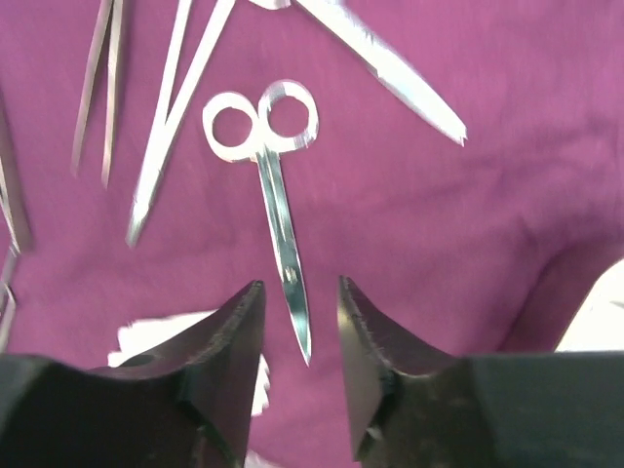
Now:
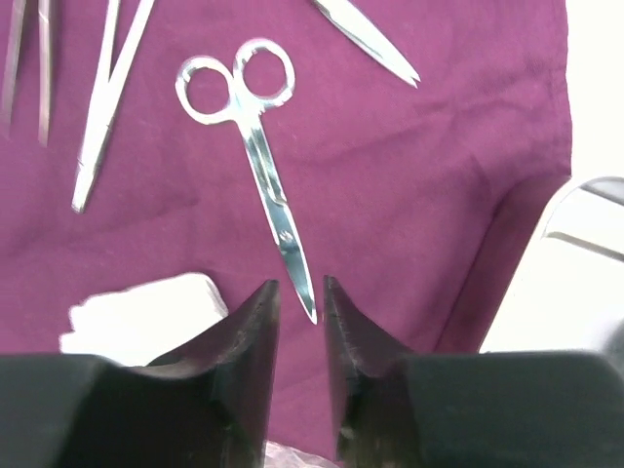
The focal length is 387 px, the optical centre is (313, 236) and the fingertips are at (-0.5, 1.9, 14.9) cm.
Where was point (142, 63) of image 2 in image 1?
[195, 111]
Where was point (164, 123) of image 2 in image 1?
[210, 168]
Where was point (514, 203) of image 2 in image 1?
[564, 266]
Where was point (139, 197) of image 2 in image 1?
[184, 235]
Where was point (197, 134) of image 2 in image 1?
[240, 179]
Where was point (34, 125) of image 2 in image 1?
[98, 168]
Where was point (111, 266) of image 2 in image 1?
[155, 295]
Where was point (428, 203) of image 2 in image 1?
[469, 259]
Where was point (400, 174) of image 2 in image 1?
[440, 228]
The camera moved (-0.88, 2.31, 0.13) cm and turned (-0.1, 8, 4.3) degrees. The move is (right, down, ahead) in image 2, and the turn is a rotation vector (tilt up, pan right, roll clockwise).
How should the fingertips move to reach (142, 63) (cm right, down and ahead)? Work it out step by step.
In image 1: (195, 111)
Lens distortion: small
With the camera's turn undone = (195, 111) rotated by (0.1, -8, -4.3) degrees = (123, 115)
Shift in y = 115 - 63 = 52 px
Pixels from centre = 115 - 236 = -121 px
Depth = (focal length · move down - pixels from centre · move ahead) / shift = (387 · 2.31 - (-121) · 0.13) / 52 = (893.97 - (-15.73)) / 52 = 909.7 / 52 = 17.5 cm
Right of the camera = (x - centre x) · depth / focal length = (142 - 313) · 17.5 / 387 = -7.7 cm
Down from the camera = (y - centre y) · depth / focal length = (63 - 236) · 17.5 / 387 = -7.8 cm
Offset = (right, down, depth) - fingertips = (-7.7, -7.8, 17.5) - (-0.5, 1.9, 14.9) = (-7.2, -9.7, 2.6) cm
Would closing now pinch that exact spot? no
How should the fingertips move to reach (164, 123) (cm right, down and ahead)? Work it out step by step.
In image 1: (210, 168)
Lens distortion: small
With the camera's turn undone = (210, 168) rotated by (0.1, -8, -4.3) degrees = (144, 174)
Shift in y = 174 - 123 = 51 px
Pixels from centre = 174 - 236 = -62 px
Depth = (focal length · move down - pixels from centre · move ahead) / shift = (387 · 2.31 - (-62) · 0.13) / 51 = (893.97 - (-8.06)) / 51 = 902.03 / 51 = 17.7 cm
Right of the camera = (x - centre x) · depth / focal length = (164 - 313) · 17.7 / 387 = -6.8 cm
Down from the camera = (y - centre y) · depth / focal length = (123 - 236) · 17.7 / 387 = -5.2 cm
Offset = (right, down, depth) - fingertips = (-6.8, -5.2, 17.7) - (-0.5, 1.9, 14.9) = (-6.3, -7.1, 2.8) cm
Would closing now pinch that exact spot? no
